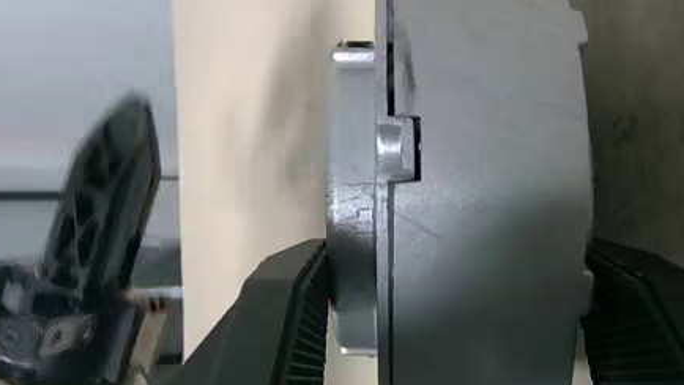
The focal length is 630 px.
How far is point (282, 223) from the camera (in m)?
0.317
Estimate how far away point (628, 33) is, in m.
0.108
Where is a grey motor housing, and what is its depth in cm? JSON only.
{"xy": [460, 183], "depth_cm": 7.9}
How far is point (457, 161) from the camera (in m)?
0.079
